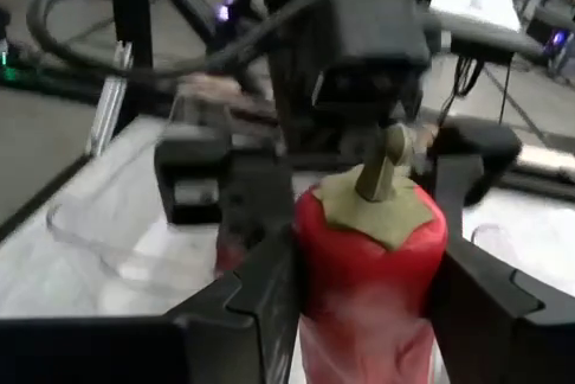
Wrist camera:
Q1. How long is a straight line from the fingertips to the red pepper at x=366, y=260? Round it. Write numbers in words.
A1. three centimetres

